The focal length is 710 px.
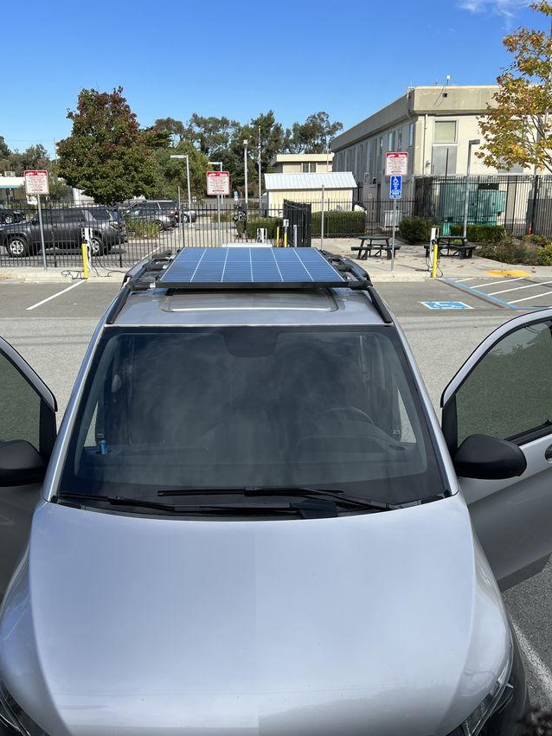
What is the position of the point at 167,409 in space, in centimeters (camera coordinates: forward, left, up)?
(293, 45, -17)

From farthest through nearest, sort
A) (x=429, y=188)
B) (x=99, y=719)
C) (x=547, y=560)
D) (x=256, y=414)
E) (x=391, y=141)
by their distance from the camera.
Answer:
1. (x=391, y=141)
2. (x=429, y=188)
3. (x=547, y=560)
4. (x=256, y=414)
5. (x=99, y=719)

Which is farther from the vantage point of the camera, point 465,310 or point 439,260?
point 439,260

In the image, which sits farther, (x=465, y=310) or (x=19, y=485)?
(x=465, y=310)

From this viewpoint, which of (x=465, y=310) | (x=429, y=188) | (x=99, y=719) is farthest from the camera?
(x=429, y=188)

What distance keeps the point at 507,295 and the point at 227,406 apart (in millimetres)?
14466

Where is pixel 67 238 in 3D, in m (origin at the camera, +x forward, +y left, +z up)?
(25.13, 7.41, 4.60)

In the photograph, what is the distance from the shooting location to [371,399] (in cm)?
310

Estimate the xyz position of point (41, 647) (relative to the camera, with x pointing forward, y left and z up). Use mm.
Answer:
(2006, 662, -787)

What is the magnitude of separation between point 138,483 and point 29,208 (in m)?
30.5

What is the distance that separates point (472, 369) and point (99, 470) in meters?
1.84

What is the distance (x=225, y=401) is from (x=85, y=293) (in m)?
14.6

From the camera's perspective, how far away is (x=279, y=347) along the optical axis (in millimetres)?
3074

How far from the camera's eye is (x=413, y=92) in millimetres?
33437

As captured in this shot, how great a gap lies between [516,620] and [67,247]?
23.8 meters

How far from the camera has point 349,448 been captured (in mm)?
2845

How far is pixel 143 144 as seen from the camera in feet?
114

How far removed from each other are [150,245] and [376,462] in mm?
27355

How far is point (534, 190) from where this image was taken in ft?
97.0

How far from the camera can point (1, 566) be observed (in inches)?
128

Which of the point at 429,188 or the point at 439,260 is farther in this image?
the point at 429,188

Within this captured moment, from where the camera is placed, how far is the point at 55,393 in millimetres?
8117

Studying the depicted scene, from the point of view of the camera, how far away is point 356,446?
2.86 m
